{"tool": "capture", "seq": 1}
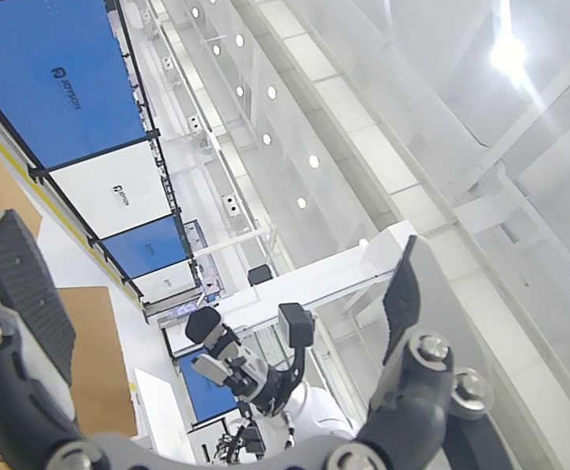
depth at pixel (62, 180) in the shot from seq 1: 3.27m
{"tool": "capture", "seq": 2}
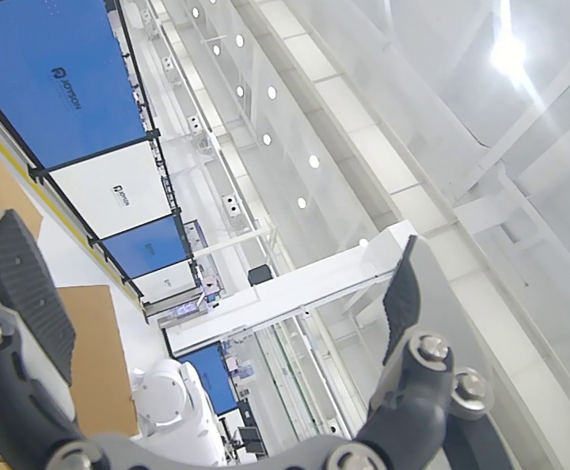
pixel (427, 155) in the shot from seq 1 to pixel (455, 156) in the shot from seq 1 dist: 0.48m
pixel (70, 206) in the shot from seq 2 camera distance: 3.47m
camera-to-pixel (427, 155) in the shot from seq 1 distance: 6.33m
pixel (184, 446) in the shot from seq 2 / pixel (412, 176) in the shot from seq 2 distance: 6.02m
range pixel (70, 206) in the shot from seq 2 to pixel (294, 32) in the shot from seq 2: 5.34m
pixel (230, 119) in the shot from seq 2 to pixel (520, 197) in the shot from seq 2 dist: 5.61m
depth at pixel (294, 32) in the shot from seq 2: 6.85m
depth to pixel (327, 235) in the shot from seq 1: 8.57m
